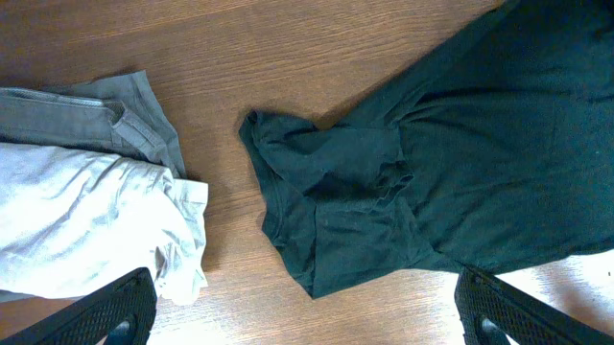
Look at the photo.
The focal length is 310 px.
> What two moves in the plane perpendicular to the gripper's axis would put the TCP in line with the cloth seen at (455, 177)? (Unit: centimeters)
19.2 right, 11.2 down
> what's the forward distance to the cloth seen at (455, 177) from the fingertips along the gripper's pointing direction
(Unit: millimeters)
291
